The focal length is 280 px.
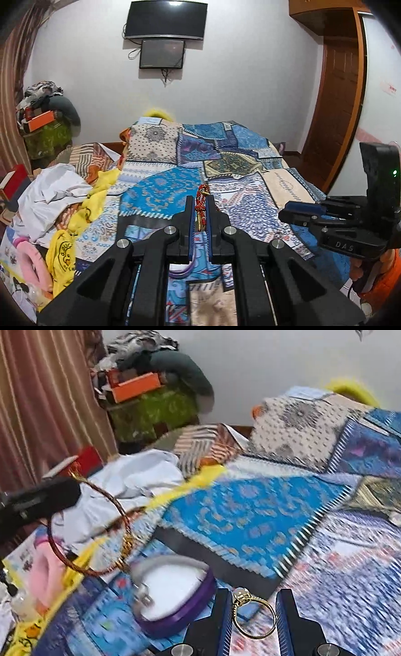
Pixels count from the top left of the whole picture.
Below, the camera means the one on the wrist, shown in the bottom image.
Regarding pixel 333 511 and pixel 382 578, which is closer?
pixel 382 578

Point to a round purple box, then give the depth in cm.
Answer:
[174,596], 28.2 cm

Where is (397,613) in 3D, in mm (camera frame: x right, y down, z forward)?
(164, 100, 176)

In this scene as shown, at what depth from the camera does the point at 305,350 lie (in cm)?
128.5

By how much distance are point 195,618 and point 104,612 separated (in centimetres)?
12.7

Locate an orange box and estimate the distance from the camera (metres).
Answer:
[134,387], 1.515 metres

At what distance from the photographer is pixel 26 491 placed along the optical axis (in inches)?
5.48

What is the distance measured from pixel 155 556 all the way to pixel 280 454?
396 millimetres

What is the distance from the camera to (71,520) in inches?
32.81

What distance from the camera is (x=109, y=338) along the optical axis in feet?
6.408

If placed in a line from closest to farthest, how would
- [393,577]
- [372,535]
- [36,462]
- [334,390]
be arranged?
1. [393,577]
2. [372,535]
3. [334,390]
4. [36,462]

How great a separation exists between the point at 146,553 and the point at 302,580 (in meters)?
0.214

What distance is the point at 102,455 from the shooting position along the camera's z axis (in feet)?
6.164

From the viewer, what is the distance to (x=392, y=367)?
1.034 metres

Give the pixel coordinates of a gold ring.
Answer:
(253,615)

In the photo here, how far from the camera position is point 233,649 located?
201 mm

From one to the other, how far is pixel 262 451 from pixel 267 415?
0.354ft

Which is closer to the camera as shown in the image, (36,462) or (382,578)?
(382,578)

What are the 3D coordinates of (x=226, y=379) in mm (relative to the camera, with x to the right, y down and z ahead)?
(142, -733, 1690)

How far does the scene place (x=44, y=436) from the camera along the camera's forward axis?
1.637 meters
